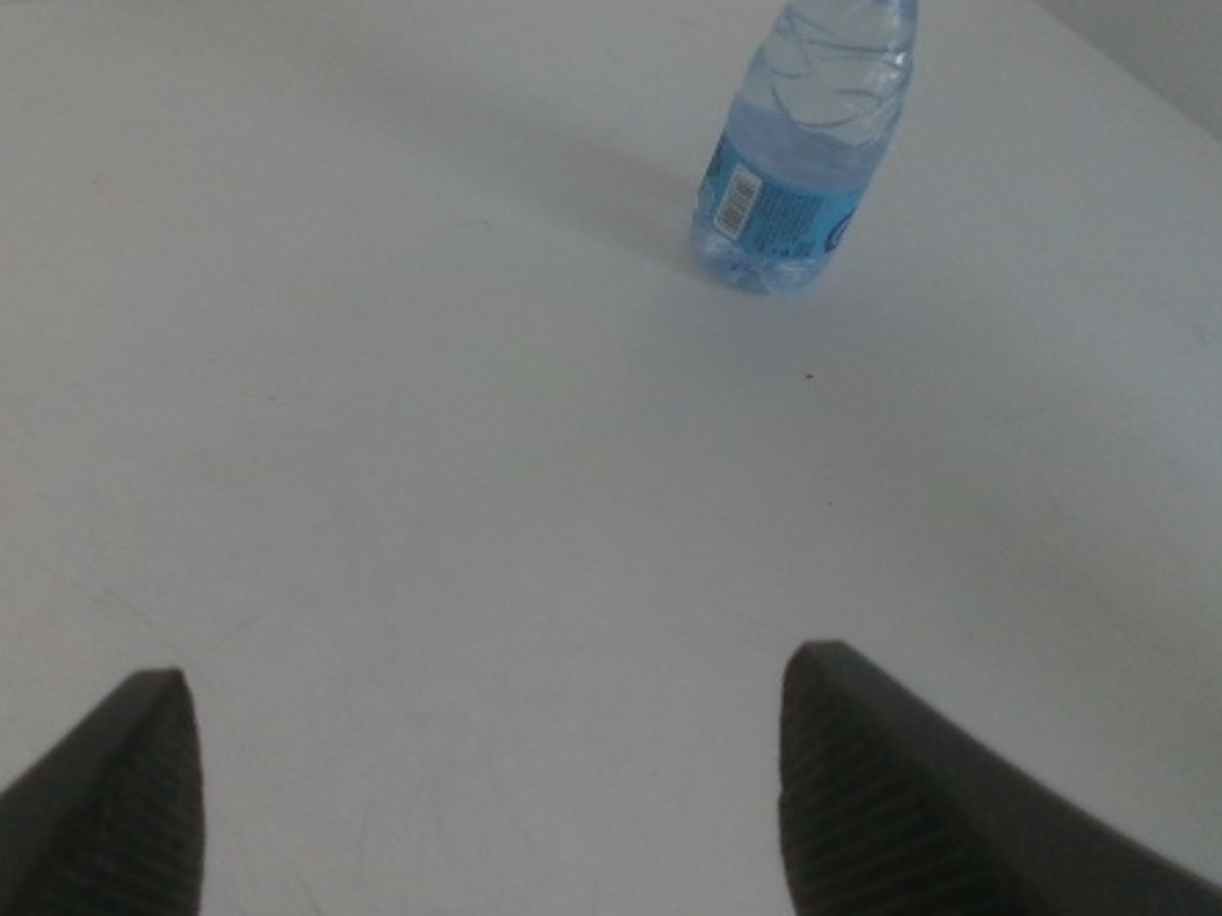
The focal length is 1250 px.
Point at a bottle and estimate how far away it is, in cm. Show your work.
Pixel: (831, 70)
Endpoints: (751, 68), (891, 134)
Apparent size = sqrt((891 - 751)**2 + (134 - 68)**2) = 155 px
Physical size ~ 6.1 cm
Distance from the camera = focal length * physical size / apparent size = 1250 * 6.1 / 155 = 49.2 cm
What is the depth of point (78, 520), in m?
0.405
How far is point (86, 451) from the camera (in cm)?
42.4
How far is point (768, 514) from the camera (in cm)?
45.8
